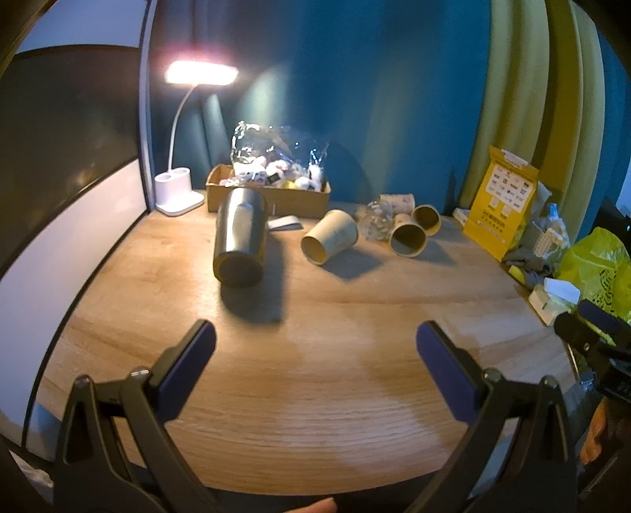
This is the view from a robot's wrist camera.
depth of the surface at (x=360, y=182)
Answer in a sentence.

The distance between the camera and the surface at (x=360, y=182) comes out to 60.7 cm.

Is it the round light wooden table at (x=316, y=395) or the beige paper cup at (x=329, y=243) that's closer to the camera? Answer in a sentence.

Depth-wise, of the round light wooden table at (x=316, y=395) and the beige paper cup at (x=329, y=243), the nearer is the round light wooden table.

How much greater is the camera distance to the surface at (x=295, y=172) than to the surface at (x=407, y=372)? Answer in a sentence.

Behind the surface at (x=407, y=372), at a greater camera distance, sits the surface at (x=295, y=172), by 24.7 cm.

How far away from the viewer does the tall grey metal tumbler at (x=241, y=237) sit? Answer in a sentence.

Measured from the camera, the tall grey metal tumbler at (x=241, y=237) is 30.1 cm away.

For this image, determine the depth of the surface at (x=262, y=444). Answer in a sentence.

The z-distance from the camera to the surface at (x=262, y=444) is 16.7 cm.

